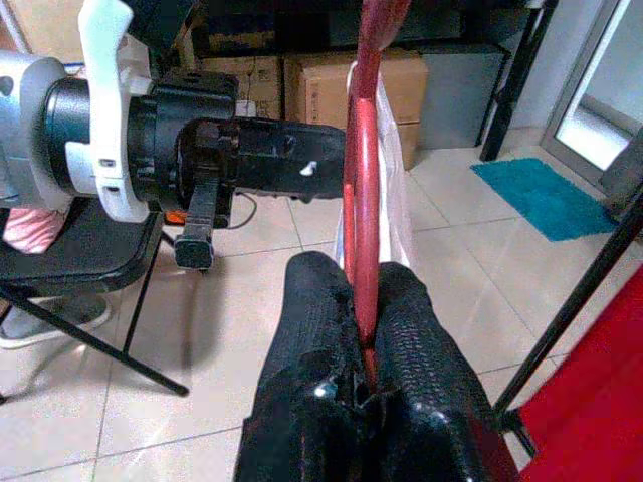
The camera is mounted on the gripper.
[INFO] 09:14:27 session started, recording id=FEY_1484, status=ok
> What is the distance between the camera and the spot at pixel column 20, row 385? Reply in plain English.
About 96cm from the camera.
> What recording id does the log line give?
The recording id is FEY_1484.
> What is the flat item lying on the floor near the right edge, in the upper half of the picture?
A teal mat
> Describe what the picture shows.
A black two-fingered gripper holds a thin red looped object above a pale tiled floor, with a robotic arm at the left and cardboard boxes in the background.
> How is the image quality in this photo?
The photo is grainy and a little soft, with bright indoor light.
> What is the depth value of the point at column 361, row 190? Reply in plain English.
Its depth is about 8cm.
